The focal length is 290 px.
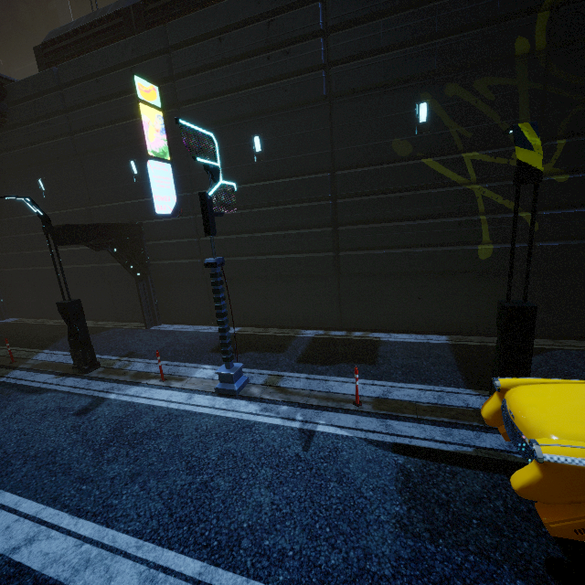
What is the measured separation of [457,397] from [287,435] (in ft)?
13.5

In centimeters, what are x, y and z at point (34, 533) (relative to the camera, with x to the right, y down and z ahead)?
(-397, 370, 450)

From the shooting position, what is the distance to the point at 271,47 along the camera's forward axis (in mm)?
9961

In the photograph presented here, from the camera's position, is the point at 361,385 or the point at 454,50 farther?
the point at 454,50

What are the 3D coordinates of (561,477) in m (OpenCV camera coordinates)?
(2.96, 2.03, 3.21)

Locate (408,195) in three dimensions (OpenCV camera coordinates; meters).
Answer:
(3.81, -3.21, 9.63)

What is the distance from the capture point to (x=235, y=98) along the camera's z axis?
35.0ft

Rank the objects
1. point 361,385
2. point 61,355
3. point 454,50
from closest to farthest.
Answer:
point 361,385 < point 454,50 < point 61,355

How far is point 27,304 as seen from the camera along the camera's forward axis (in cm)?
1792

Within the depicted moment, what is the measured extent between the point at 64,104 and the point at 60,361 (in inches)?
452

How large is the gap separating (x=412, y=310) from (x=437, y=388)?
3862 millimetres

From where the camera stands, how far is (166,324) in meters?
14.3

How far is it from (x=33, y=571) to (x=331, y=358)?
7.38 meters

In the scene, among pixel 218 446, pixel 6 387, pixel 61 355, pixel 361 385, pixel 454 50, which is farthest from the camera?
pixel 61 355

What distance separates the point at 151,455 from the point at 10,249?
1825 cm

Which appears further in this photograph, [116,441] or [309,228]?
[309,228]

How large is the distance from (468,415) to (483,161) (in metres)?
7.30

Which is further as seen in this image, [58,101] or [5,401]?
[58,101]

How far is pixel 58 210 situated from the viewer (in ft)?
50.8

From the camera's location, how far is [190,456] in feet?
18.9

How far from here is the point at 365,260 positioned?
417 inches

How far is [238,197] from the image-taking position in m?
11.6

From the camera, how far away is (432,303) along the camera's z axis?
1041cm
